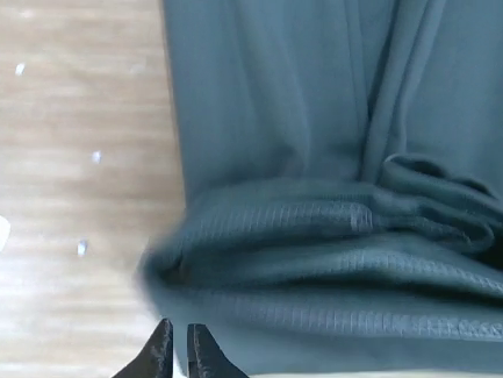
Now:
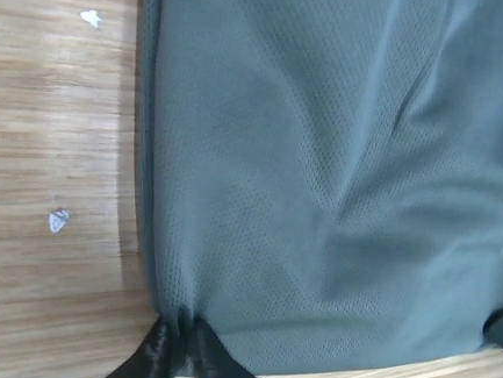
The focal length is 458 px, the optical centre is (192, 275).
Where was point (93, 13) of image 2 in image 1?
[98, 153]
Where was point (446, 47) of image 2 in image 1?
[314, 150]
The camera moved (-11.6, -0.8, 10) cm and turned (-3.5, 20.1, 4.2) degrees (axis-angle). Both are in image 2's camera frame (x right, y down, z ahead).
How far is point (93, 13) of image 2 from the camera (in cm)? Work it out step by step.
Match in image 1: (98, 153)
Lens distortion: small
Without the rotation = (98, 153) rotated by (3.5, -20.1, -4.2) degrees = (-107, 116)
Parallax in x = -107 − 93 = -200 px
Pixels from centre = -107 − 192 = -299 px
Depth = (focal length × move right − pixels from centre × move ahead) / parallax = (458 × (-11.6) − (-299) × 10) / (-200) = (-5312.8 − (-2990)) / (-200) = -2322.8 / (-200) = 11.6 cm
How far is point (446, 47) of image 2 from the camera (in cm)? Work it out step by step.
Match in image 1: (314, 150)
Lens distortion: small
Without the rotation = (314, 150) rotated by (3.5, -20.1, -4.2) degrees = (141, 120)
Parallax in x = 141 − 446 = -305 px
Pixels from centre = 141 − 192 = -51 px
Depth = (focal length × move right − pixels from centre × move ahead) / parallax = (458 × (-11.6) − (-51) × 10) / (-305) = (-5312.8 − (-510)) / (-305) = -4802.8 / (-305) = 15.7 cm
